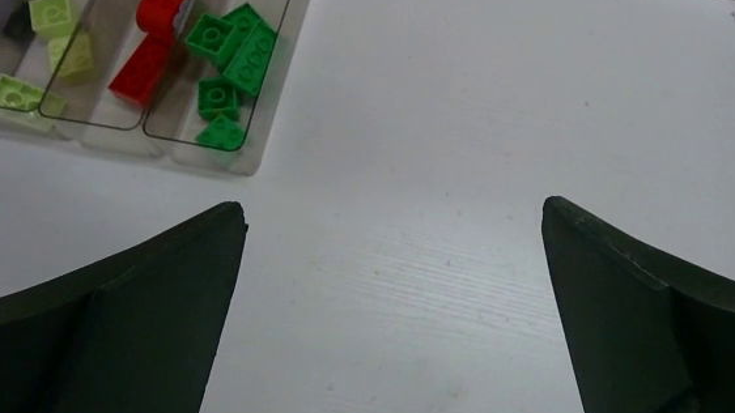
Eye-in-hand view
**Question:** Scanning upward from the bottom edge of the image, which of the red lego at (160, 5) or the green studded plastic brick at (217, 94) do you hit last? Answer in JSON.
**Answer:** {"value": "the red lego"}

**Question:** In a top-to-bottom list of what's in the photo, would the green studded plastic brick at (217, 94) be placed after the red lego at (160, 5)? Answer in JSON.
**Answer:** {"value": "yes"}

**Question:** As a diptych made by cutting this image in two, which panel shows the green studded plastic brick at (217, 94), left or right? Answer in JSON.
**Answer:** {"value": "left"}

